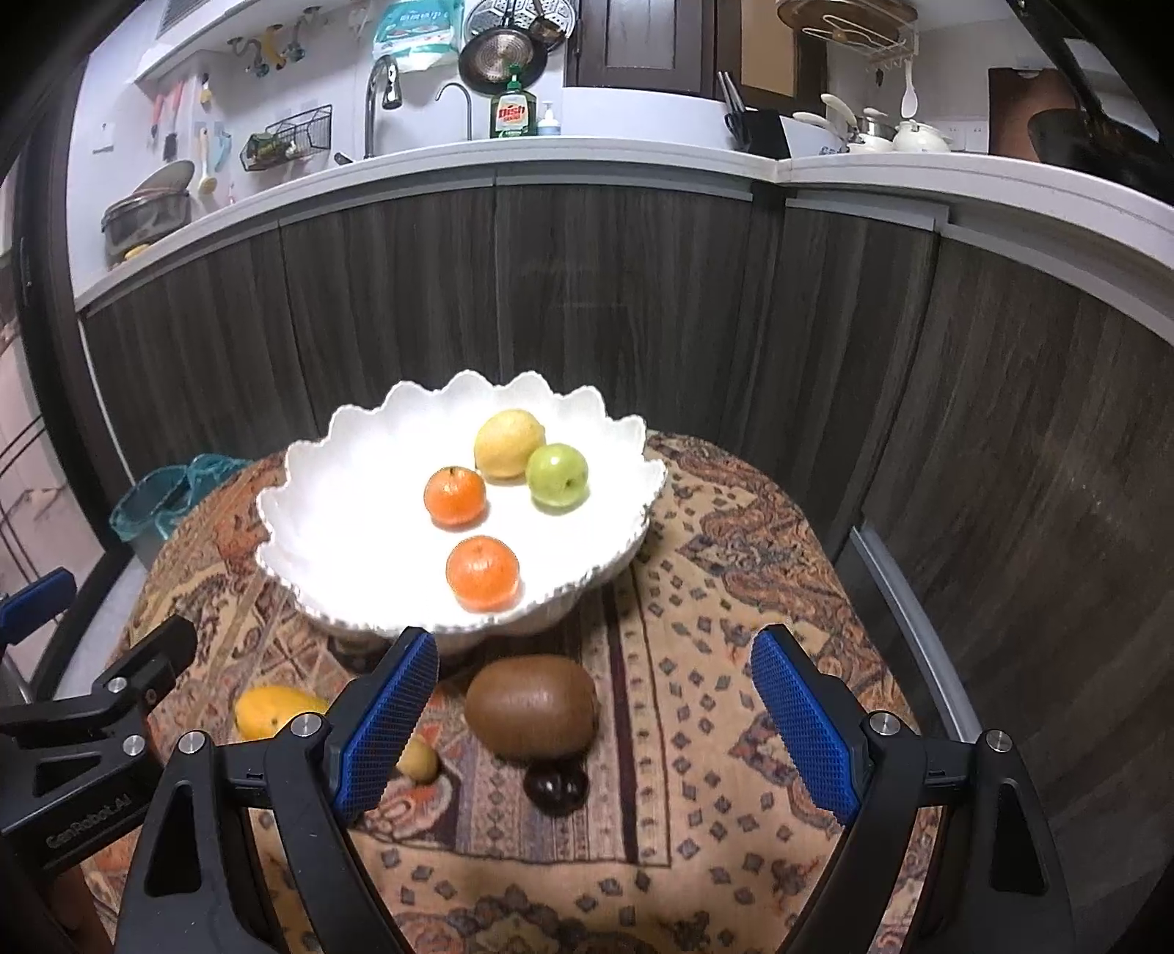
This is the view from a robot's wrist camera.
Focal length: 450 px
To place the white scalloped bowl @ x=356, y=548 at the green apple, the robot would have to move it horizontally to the right in the image.
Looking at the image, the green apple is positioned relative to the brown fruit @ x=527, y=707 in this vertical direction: up.
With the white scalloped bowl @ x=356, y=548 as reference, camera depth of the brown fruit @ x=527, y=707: closer.
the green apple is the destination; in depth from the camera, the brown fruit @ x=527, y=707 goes farther
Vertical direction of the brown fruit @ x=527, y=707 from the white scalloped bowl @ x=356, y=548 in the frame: down
